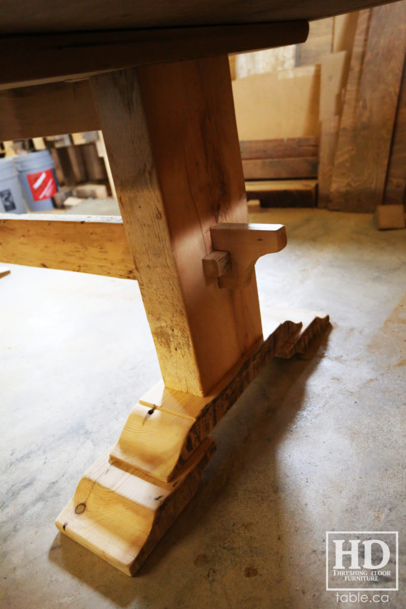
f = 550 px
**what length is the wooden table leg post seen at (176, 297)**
around 78.9 cm

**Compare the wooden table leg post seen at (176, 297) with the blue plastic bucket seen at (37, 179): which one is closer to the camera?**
the wooden table leg post

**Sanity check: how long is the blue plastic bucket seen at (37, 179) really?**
around 30.6 cm

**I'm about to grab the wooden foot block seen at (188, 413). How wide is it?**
around 11.5 cm

